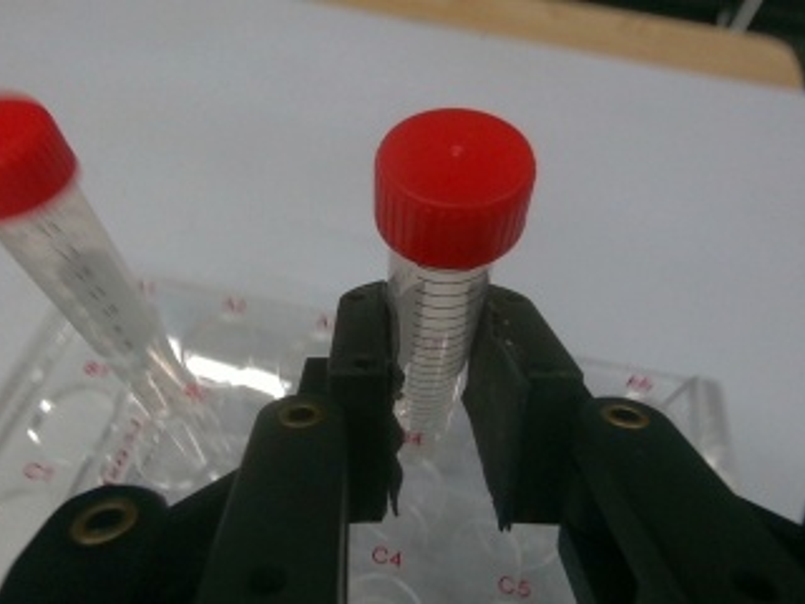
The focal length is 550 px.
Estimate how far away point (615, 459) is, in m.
0.06
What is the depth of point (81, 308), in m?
0.11
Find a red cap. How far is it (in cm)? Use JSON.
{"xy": [456, 167], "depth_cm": 5.7}
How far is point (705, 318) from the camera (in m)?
0.22
